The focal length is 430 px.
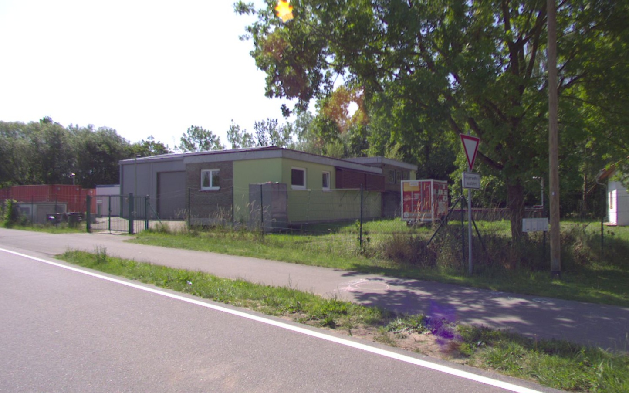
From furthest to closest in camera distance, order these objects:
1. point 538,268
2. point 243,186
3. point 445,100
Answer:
point 243,186, point 538,268, point 445,100

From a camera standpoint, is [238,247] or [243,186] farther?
[243,186]

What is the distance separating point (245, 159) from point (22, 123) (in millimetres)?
78409

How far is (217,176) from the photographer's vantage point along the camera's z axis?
86.3ft

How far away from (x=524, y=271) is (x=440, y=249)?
1839 mm

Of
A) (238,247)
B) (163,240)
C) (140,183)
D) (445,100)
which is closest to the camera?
(445,100)

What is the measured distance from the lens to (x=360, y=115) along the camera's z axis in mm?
16319

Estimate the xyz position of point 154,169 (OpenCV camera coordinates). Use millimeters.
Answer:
(-11988, -1991, 33679)

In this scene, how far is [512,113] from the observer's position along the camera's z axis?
467 inches

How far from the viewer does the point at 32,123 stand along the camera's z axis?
272ft

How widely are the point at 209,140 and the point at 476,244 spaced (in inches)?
2978

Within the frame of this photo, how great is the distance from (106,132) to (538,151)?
81207 millimetres

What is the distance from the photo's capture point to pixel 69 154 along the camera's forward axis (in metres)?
76.2

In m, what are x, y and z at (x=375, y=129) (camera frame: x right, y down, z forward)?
(7.14, -7.57, 50.18)

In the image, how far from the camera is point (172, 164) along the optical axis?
32.7m

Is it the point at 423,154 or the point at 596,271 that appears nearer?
the point at 596,271

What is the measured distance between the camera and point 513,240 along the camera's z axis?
33.5 ft

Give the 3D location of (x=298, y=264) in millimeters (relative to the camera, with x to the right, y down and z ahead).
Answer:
(-365, 1547, 10244)

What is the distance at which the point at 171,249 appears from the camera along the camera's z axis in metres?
14.4

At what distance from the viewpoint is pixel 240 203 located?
2250 cm

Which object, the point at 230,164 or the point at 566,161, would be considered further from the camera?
the point at 230,164

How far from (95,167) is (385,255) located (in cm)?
7551

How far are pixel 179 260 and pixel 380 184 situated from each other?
20252 millimetres
